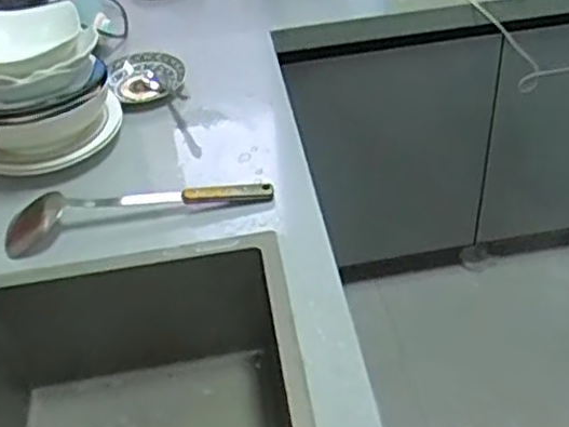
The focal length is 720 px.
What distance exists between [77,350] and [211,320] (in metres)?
0.194

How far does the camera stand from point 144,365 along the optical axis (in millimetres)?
1069

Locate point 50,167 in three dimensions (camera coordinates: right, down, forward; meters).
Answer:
(-0.365, -0.073, 1.129)

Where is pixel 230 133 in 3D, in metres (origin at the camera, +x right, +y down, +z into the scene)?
(-0.088, -0.130, 1.169)

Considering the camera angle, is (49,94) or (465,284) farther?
(465,284)

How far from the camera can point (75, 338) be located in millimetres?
1025

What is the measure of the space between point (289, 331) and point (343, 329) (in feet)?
0.203

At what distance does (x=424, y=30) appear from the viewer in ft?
4.953

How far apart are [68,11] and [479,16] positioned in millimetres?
846

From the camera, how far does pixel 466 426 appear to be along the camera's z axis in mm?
1773

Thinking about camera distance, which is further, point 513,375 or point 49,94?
point 513,375

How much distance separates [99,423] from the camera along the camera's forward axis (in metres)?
1.017

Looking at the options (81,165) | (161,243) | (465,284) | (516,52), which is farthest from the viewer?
(465,284)

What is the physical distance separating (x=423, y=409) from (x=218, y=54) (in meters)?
0.990

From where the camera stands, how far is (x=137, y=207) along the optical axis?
99.5cm

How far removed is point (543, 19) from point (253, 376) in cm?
102.0

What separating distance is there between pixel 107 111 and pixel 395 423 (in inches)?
41.33

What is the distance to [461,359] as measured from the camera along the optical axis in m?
1.813

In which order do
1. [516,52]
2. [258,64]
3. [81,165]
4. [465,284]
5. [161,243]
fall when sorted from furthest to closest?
1. [465,284]
2. [258,64]
3. [516,52]
4. [81,165]
5. [161,243]

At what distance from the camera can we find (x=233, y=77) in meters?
1.672

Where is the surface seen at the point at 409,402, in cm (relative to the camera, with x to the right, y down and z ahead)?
(30.9, 46.6, 177.0)

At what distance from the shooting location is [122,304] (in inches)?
39.49

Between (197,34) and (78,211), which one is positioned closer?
(78,211)
